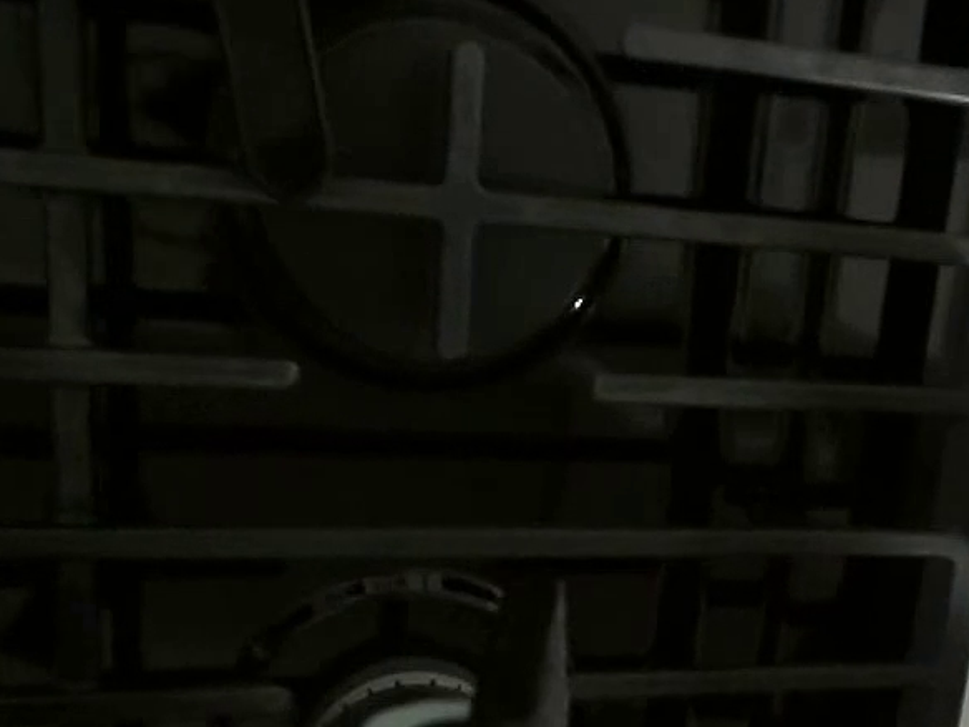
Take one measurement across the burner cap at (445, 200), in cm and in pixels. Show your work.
Real size ≈ 13.2 cm
Opposite edges: (377, 381), (522, 1)
Size in the image = sqrt((522 - 377)^2 + (381 - 1)^2) = 407 px
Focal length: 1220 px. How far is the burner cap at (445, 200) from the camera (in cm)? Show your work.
Depth = focal length * real size / size in the image = 1220 * 13.2 / 407 = 39.6 cm
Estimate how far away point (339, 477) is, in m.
0.410
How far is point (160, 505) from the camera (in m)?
0.390
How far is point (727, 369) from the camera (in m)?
0.441
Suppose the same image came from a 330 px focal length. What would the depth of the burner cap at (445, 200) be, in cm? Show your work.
Depth = focal length * real size / size in the image = 330 * 13.2 / 407 = 10.7 cm
